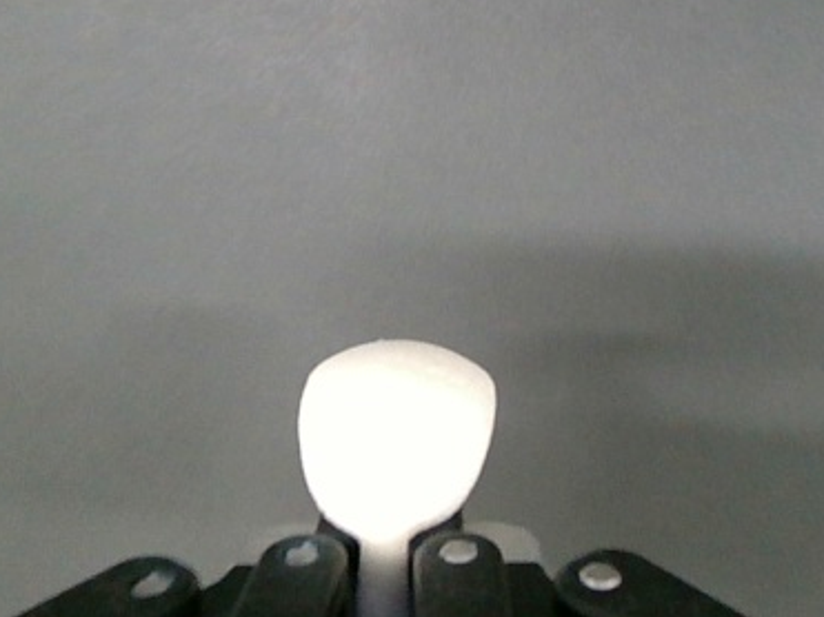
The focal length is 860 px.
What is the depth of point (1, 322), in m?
0.262
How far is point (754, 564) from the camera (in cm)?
25.7
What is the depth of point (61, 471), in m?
0.265
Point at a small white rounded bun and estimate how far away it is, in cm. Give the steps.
Position in the image: (394, 413)
Endpoints: (300, 441), (489, 441)
Span in the image = 489 − 300 = 189 px
Actual span ≈ 3.3 cm
Distance from the camera = focal length × actual span ÷ span in the image = 860 × 3.3 ÷ 189 = 15.0 cm
